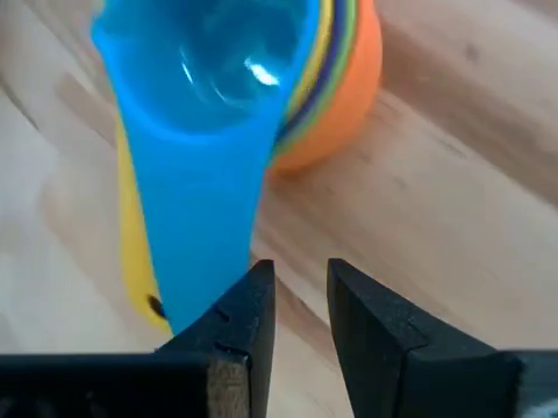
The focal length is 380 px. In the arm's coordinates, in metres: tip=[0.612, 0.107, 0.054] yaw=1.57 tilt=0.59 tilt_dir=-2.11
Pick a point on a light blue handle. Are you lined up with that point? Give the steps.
Light blue handle: pixel (198, 233)
Spot straight below the gripper: (354, 249)
Error right in the picture ≈ -0.026 m
Error up in the picture ≈ 0.011 m
Picture right, in the arm's axes = (cos(yaw), sin(yaw)) = (cos(1.57), sin(1.57)) = (0.001, 1.000)
Picture up, in the arm's axes = (-sin(yaw), cos(yaw)) = (-1.000, 0.001)
Move = error right · picture right + error up · picture up = -0.026 · (0.001, 1.000) + 0.011 · (-1.000, 0.001) = (-0.011, -0.026) m
Goal = tip + move = (0.612, 0.107) + (-0.011, -0.026) = (0.601, 0.081) m
Length of the move = √((-0.011)² + (-0.026)²) = 0.028 m
Lined up (within 0.02 m)? 0.028 ≥ 0.02, so no
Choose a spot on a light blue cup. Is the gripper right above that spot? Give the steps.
Light blue cup: pixel (228, 58)
Spot straight below the gripper: (354, 249)
Error right in the picture ≈ -0.036 m
Error up in the picture ≈ 0.071 m
Picture right, in the arm's axes = (cos(yaw), sin(yaw)) = (cos(1.57), sin(1.57)) = (0.001, 1.000)
Picture up, in the arm's axes = (-sin(yaw), cos(yaw)) = (-1.000, 0.001)
Move = error right · picture right + error up · picture up = -0.036 · (0.001, 1.000) + 0.071 · (-1.000, 0.001) = (-0.071, -0.036) m
Goal = tip + move = (0.612, 0.107) + (-0.071, -0.036) = (0.541, 0.071) m
Length of the move = √((-0.071)² + (-0.036)²) = 0.080 m
Lined up (within 0.02 m)? 0.080 ≥ 0.02, so no
